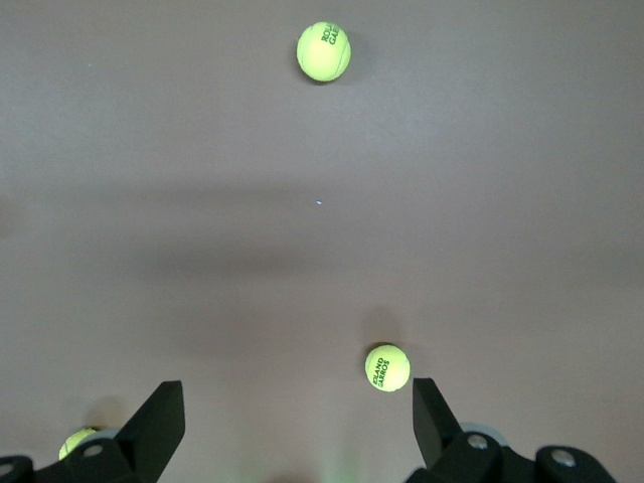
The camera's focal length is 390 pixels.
Between the spot at (x=328, y=147) and the spot at (x=510, y=464), the one closer to the camera is the spot at (x=510, y=464).
From the lens, the spot at (x=116, y=79) is about 533 mm away.
The camera sees the spot at (x=497, y=265) at a depth of 598 mm.
Relative to the camera, the spot at (x=594, y=71) sits at a depth of 531 mm.
From the lens, the spot at (x=516, y=182) is about 567 mm away.
In this image, the depth of the spot at (x=384, y=220) is roughly 581 mm.
